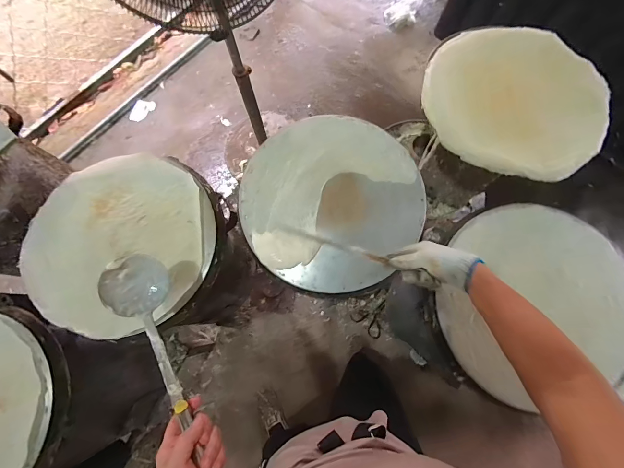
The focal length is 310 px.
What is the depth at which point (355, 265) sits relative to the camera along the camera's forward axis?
62.5cm

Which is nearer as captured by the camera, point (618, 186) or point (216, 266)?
point (216, 266)

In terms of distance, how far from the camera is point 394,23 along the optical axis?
6.008ft

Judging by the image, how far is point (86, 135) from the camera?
162.2cm

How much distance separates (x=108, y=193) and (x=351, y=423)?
67.3 centimetres

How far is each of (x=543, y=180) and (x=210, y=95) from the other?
1.79 metres

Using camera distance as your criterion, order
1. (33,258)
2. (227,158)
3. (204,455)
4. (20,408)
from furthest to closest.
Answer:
(227,158), (33,258), (20,408), (204,455)

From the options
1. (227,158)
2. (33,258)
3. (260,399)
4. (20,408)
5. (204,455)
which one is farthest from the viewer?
(227,158)

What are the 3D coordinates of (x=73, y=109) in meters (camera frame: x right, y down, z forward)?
(-1.405, -0.733, 1.813)

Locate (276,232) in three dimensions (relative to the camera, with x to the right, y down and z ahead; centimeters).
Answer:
(-7.4, -0.2, 64.1)

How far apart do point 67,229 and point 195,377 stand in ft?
3.03

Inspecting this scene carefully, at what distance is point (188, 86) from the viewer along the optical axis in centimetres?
178.6

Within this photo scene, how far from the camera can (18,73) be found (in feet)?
6.16

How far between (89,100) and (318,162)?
1.83 meters

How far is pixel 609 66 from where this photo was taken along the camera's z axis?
1253 mm

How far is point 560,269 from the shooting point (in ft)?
2.06

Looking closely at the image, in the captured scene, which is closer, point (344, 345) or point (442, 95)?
point (442, 95)

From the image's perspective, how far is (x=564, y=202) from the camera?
1.52 m

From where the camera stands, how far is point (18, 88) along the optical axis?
6.058 feet

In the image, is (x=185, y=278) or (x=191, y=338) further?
(x=191, y=338)

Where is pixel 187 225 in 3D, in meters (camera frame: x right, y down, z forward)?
(-0.266, -0.019, 0.660)

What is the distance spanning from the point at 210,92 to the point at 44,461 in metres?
1.80

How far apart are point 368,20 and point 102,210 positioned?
6.025 feet
